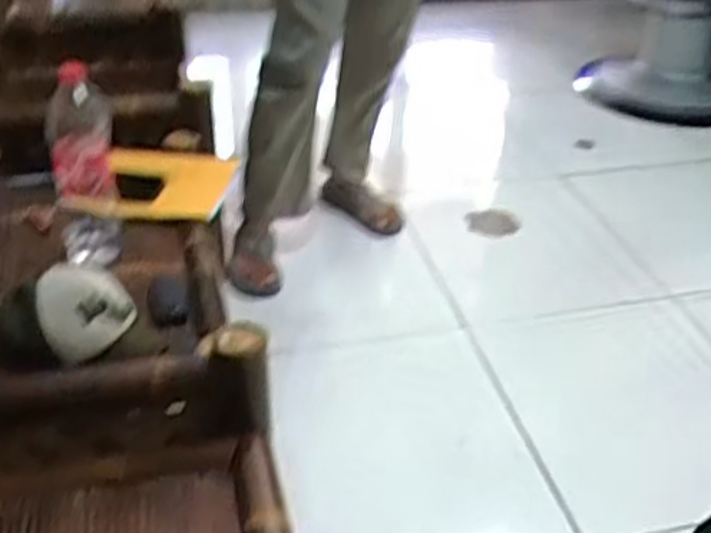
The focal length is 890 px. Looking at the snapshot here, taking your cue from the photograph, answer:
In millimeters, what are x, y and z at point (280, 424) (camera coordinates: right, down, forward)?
(-171, 361, 2024)

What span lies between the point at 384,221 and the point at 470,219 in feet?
0.777

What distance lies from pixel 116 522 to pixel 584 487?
3.900 feet

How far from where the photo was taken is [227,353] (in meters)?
1.074

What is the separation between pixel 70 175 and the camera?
1.273 metres

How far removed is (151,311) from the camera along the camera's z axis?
48.44 inches

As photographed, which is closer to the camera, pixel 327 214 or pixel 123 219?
pixel 123 219

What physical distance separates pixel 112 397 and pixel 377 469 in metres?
1.041

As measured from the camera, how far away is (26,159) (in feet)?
4.766

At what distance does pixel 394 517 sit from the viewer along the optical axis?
2083 millimetres

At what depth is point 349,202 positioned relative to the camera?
2158 mm

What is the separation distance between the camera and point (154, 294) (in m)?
1.239

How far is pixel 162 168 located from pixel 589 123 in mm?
1370

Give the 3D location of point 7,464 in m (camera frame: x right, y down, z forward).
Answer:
(-0.431, 0.246, 1.108)

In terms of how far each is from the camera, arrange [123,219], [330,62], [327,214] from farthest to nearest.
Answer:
[327,214]
[330,62]
[123,219]

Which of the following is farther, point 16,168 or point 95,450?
point 16,168

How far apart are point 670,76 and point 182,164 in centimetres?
140.6

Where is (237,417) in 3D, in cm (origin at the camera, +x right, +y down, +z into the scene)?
(-14.7, 18.8, 110.6)

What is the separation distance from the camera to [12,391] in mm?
1075

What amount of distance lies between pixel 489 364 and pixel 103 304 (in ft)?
2.876

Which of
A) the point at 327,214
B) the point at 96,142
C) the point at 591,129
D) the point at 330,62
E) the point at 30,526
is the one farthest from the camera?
the point at 591,129

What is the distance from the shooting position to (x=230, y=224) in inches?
68.00

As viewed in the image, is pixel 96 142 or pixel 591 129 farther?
pixel 591 129
